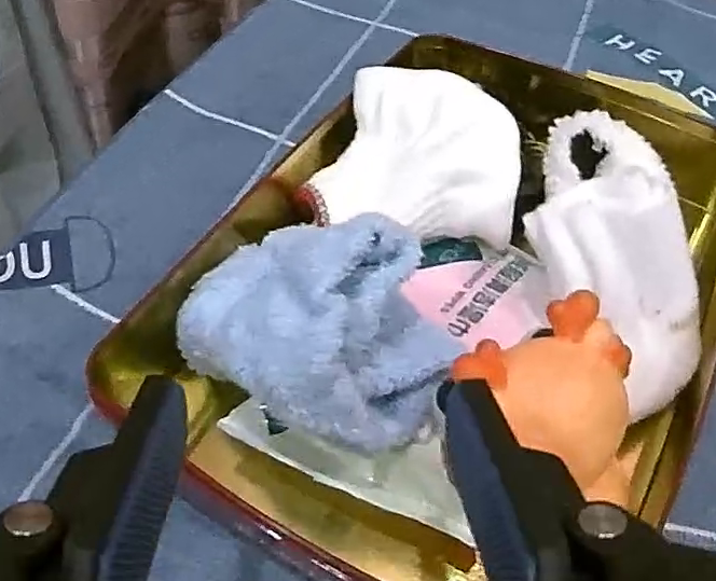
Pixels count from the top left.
1. Tell me whether the blue fuzzy sock at (326, 344) is closer to the camera than the white fuzzy slipper sock at (623, 247). Write 1 for yes and 0 for no.
1
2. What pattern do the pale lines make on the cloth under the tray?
A grid of large squares
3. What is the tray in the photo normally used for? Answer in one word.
Holding
4. What distance is point (263, 102) from the camera at? (in centimeters)
34.5 centimetres.
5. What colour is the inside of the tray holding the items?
The inside of the tray is gold.
6. what is distance of point (19, 578) to the camera
(in centimeters)
6.6 centimetres.
